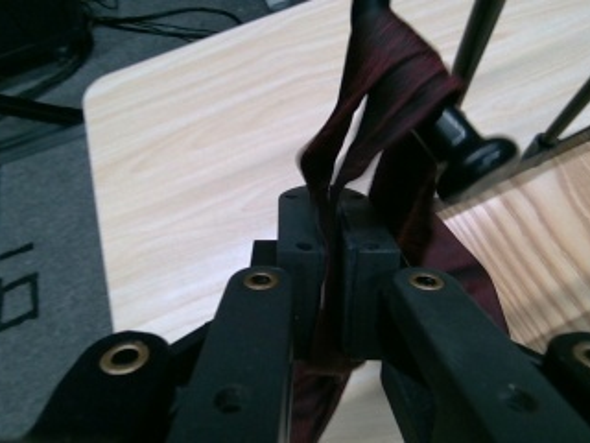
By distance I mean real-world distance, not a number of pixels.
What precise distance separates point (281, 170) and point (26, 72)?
1.389m

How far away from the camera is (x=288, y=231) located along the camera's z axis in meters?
0.092

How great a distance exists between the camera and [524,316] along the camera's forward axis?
8.51 inches

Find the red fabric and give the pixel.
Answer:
(380, 93)

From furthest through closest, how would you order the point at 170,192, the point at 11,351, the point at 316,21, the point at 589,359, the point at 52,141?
the point at 52,141 > the point at 11,351 > the point at 316,21 > the point at 170,192 > the point at 589,359

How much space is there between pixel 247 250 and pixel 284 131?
9.7cm

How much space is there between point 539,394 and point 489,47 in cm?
32.6

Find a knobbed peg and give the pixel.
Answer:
(469,152)

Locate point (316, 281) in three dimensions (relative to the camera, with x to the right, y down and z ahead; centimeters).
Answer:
(0.4, 1.3, 8.5)

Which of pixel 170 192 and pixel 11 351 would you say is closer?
pixel 170 192

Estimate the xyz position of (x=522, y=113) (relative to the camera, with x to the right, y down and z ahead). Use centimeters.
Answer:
(16.0, -7.6, 28.1)

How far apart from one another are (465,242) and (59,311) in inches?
38.44

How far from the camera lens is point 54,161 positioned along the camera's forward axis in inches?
44.47

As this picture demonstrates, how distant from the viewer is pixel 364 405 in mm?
217

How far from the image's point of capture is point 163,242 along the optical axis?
276mm

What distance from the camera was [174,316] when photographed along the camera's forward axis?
253 mm

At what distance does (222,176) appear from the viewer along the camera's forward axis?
0.293 meters

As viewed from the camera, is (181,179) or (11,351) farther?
(11,351)

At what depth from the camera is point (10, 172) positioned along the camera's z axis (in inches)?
44.62
